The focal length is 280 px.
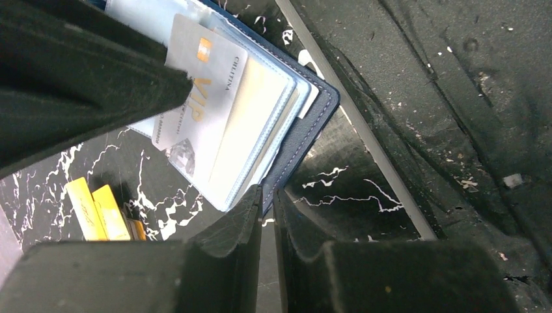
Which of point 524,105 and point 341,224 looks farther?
point 341,224

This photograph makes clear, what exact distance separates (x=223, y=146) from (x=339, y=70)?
7.3 centimetres

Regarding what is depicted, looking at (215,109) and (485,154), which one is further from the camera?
(215,109)

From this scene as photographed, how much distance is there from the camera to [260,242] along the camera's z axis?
0.176 meters

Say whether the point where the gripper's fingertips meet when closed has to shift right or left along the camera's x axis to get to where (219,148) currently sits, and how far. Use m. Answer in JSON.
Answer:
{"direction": "left", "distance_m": 0.027}

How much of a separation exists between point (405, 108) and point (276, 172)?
0.069 meters

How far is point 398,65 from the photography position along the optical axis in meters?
0.120

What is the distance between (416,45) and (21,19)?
0.430ft

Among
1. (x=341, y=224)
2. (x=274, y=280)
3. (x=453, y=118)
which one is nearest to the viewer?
(x=453, y=118)

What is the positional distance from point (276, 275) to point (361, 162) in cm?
9.4

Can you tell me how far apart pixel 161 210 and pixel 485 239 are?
0.709 feet

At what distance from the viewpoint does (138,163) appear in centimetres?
23.5

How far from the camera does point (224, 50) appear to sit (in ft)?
0.456

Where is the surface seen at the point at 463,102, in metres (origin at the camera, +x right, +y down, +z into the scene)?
(0.073, -0.022, 0.105)

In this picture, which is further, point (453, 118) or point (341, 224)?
point (341, 224)

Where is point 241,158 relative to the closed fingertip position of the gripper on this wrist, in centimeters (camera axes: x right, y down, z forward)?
(-1.4, -1.8, 0.3)

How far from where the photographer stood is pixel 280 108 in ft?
0.429

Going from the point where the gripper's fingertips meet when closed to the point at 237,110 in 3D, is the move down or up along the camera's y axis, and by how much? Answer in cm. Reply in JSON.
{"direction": "up", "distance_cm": 4.3}

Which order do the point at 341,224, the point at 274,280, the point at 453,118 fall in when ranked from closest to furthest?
the point at 453,118 < the point at 341,224 < the point at 274,280

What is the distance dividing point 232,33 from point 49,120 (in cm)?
8.6

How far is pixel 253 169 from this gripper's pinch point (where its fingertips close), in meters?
0.014

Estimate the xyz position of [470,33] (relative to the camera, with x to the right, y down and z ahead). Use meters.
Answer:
(0.071, -0.045, 0.099)

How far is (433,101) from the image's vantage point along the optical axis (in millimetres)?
117

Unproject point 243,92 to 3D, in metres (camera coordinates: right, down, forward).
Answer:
(-0.013, -0.033, 0.139)

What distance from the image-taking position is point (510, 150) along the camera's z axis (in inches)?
3.96

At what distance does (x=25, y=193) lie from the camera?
44.6 centimetres

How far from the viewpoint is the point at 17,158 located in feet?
0.320
